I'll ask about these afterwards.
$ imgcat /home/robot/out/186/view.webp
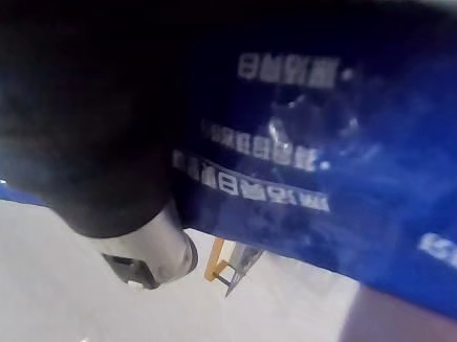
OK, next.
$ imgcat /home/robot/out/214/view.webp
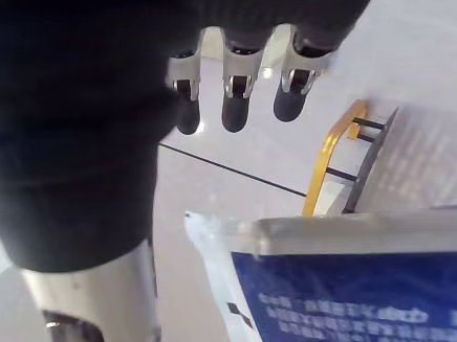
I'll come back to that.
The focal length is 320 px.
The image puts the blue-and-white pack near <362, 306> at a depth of 155 mm.
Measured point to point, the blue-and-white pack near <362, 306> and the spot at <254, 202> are 477 mm apart.
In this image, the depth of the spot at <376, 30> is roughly 420 mm.
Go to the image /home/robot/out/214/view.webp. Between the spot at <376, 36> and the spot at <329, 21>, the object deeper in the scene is the spot at <376, 36>.
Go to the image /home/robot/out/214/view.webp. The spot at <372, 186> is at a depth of 505 mm.
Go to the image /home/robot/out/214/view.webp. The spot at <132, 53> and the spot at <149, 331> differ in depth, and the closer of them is the spot at <132, 53>.
